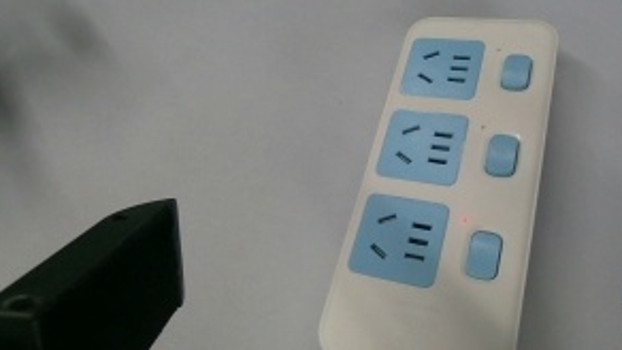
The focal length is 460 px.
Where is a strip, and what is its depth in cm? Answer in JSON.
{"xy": [442, 197], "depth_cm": 18.3}
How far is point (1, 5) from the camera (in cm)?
39.9
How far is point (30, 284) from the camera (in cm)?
6.2
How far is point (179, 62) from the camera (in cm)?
30.4
